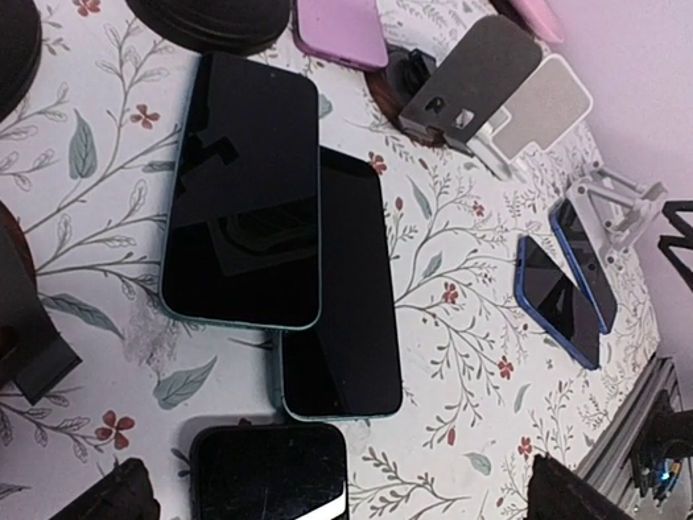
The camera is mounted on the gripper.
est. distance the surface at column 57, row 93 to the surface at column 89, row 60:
2.6 cm
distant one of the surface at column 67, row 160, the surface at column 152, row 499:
the surface at column 67, row 160
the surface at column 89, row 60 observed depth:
18.0 cm
